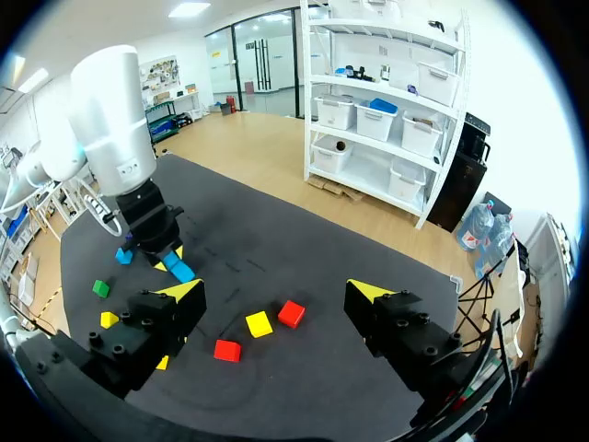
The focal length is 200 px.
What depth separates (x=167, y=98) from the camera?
2672mm

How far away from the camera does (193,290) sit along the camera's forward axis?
0.291ft

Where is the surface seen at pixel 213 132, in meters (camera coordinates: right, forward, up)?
(-1.131, 2.894, 1.369)

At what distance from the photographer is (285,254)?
375 millimetres

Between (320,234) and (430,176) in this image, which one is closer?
(320,234)

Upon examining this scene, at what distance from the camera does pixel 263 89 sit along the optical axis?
10.219 ft

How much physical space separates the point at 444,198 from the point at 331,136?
110.1cm

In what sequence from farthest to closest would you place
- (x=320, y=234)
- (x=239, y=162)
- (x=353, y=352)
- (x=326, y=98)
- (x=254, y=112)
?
(x=254, y=112)
(x=239, y=162)
(x=326, y=98)
(x=320, y=234)
(x=353, y=352)

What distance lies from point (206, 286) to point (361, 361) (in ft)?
0.976

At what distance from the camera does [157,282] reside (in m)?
0.327

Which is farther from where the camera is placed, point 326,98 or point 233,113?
point 233,113

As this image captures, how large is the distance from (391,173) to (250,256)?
130.0 centimetres

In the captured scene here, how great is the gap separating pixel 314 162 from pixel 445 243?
1.349m

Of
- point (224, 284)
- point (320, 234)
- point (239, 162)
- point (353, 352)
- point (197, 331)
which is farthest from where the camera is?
point (239, 162)

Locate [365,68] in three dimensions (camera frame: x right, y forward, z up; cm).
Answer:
(69.7, 117.1, 121.7)

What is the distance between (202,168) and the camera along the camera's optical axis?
2.121ft

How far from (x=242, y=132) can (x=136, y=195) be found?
2879mm

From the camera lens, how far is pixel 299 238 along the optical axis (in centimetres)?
40.2

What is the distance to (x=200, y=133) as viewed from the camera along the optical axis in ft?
9.477

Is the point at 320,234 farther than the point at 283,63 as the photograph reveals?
No

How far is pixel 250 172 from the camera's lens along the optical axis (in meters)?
1.925

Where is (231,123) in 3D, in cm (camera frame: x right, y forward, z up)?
(-90.3, 312.7, 161.7)

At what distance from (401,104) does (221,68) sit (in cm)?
365.5
